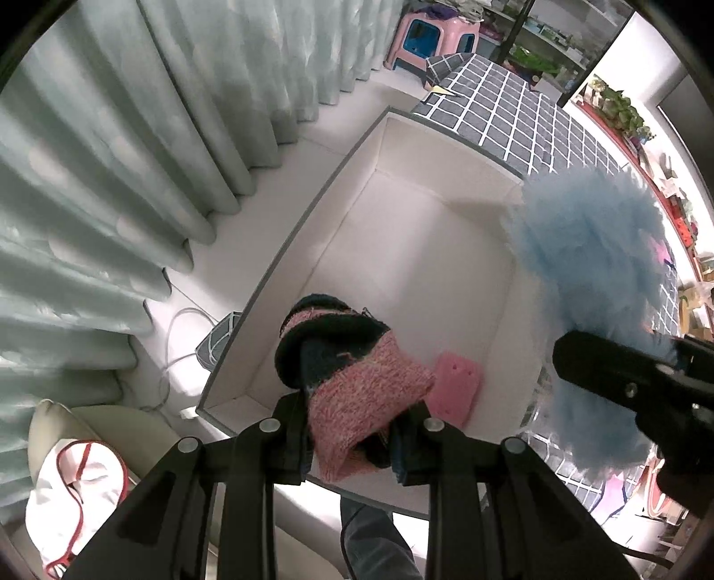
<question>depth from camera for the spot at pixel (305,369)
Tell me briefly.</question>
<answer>8.2 cm.</answer>
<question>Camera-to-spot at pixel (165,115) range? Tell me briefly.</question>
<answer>It's about 37.3 cm away.</answer>
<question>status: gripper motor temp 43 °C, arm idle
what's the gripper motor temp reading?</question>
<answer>The gripper motor is at 43 °C.</answer>
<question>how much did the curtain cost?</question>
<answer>Can't tell from a photo.</answer>
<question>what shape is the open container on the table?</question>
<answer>It's rectangular.</answer>
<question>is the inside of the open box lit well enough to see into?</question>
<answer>Yes, the inside of the box is clearly visible.</answer>
